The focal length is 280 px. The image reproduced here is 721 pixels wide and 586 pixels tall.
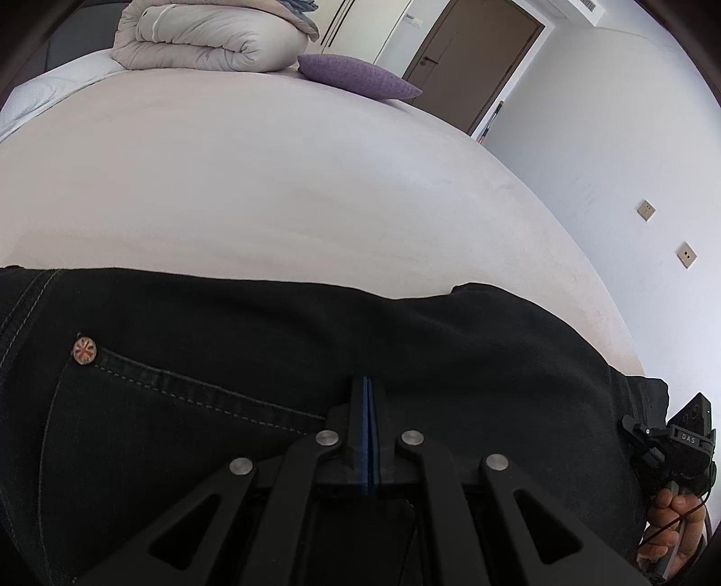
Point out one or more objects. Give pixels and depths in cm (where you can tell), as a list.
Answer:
- white bed (271, 179): 19.6 cm
- rolled beige duvet (203, 41)
- purple pillow (355, 76): 67.6 cm
- round rivet (85, 352)
- brown door (473, 58)

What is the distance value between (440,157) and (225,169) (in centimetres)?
42.5

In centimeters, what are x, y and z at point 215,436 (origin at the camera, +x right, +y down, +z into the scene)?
(-5.5, 4.7, 8.8)

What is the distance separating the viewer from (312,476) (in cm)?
6.3

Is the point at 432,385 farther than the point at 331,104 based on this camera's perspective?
No

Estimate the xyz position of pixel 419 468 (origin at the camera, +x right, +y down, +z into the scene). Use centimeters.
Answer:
(1.7, 4.4, 6.9)

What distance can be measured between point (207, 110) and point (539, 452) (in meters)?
0.50

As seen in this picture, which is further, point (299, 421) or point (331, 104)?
point (331, 104)

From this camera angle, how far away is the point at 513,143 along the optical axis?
2.05 metres

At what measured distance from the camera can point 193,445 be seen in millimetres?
83

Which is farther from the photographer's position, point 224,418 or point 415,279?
point 415,279

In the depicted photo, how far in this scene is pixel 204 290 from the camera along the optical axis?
0.12 meters

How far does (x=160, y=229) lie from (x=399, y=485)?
0.567 ft

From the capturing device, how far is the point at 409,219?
0.23 m

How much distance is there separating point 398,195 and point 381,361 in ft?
0.63

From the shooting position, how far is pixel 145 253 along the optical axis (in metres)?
0.12

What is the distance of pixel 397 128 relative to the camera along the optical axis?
0.50 metres

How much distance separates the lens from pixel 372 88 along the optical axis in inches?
28.35
